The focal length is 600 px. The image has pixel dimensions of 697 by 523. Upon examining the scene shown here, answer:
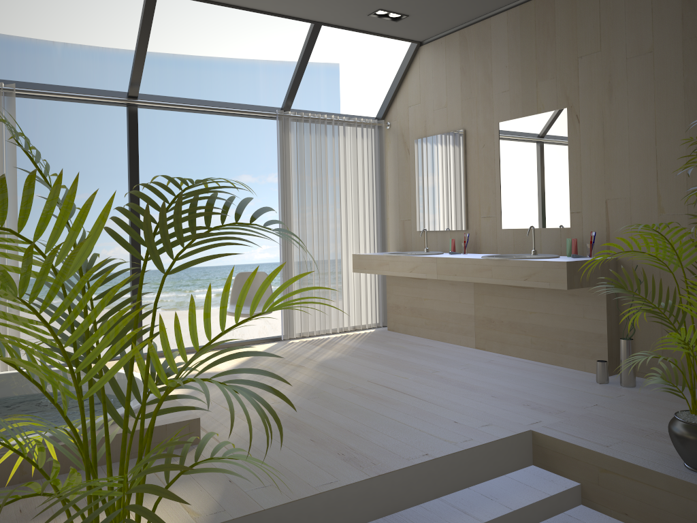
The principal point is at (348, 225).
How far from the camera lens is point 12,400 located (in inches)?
144

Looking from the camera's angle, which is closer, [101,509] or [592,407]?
[101,509]

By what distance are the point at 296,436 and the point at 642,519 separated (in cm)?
155

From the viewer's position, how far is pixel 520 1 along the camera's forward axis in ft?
15.3

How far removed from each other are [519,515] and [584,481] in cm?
42

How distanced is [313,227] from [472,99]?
6.02 ft

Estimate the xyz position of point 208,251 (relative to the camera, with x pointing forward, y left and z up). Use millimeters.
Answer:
(15328, 3558, -669)

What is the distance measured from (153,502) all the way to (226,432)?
786mm

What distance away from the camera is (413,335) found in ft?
18.5

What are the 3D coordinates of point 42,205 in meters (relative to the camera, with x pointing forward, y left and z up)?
(13.72, 6.97, 0.46)

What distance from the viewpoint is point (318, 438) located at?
9.56ft

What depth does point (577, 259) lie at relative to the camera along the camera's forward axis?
390cm

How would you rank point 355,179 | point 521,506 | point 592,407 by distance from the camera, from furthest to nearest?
point 355,179
point 592,407
point 521,506

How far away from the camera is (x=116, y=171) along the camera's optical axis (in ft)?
47.6

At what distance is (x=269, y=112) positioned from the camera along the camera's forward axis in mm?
5502

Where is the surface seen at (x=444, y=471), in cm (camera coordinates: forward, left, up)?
(264, -42, -108)

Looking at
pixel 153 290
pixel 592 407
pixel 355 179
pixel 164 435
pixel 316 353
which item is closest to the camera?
pixel 164 435

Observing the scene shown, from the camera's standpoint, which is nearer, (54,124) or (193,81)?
(54,124)

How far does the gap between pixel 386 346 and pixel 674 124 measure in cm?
277

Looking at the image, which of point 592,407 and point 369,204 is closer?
point 592,407

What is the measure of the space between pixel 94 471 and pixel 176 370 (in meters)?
0.25

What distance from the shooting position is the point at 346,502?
2.36m

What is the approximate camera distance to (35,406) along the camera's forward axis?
3505mm
